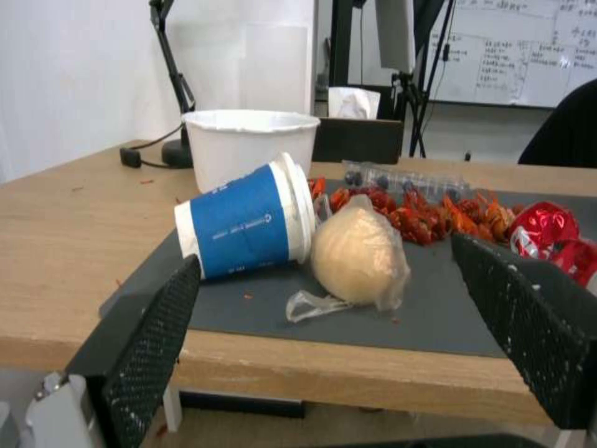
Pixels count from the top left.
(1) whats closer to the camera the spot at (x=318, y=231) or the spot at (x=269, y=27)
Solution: The spot at (x=318, y=231) is the nearer one.
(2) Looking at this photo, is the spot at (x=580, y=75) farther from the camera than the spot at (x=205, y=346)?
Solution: Yes
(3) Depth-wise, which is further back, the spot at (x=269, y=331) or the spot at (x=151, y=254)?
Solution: The spot at (x=151, y=254) is the more distant one.
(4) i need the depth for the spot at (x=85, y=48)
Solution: Its depth is about 0.803 m.
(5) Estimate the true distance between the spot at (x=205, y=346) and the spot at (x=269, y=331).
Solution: Roughly 0.050 m in a straight line.
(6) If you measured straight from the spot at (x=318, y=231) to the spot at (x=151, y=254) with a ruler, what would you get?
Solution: About 0.190 m.
